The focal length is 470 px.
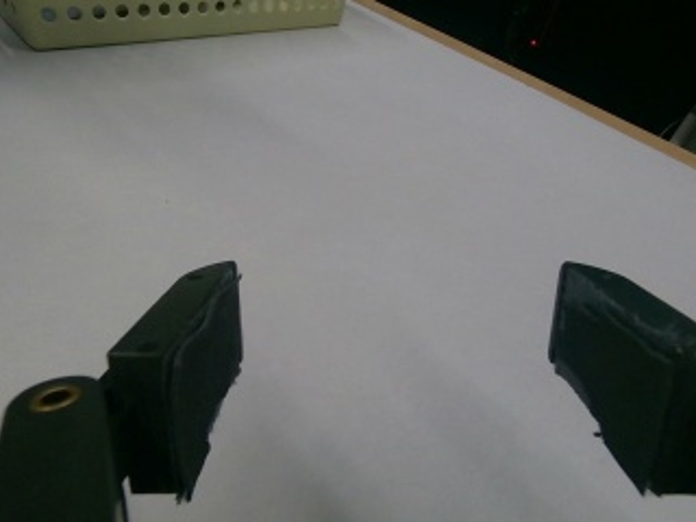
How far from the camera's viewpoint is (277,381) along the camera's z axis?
0.161m

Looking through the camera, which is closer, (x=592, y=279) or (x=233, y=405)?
(x=592, y=279)

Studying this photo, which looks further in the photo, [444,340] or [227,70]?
[227,70]

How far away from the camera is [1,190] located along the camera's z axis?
0.204 metres

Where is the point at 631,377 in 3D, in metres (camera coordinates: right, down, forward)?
(0.045, 0.019, 0.075)

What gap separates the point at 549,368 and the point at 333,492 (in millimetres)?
101

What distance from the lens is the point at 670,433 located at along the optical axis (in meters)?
0.068

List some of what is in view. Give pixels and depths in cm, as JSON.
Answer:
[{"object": "basket", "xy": [166, 22], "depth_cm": 34.3}]

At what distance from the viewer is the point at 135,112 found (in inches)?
10.68

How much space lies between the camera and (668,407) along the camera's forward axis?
0.220ft

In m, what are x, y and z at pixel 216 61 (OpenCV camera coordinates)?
(-0.095, -0.143, 0.341)

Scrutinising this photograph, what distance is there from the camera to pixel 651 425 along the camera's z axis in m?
0.071

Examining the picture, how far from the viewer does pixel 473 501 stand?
14.3 centimetres

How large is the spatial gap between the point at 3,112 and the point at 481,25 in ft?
5.135

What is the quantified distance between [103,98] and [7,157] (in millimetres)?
73

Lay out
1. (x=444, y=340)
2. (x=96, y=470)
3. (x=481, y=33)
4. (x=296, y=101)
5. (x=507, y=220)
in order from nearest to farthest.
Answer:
(x=96, y=470)
(x=444, y=340)
(x=507, y=220)
(x=296, y=101)
(x=481, y=33)

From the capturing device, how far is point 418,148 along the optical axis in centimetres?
30.2

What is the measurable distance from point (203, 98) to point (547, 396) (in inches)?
10.09
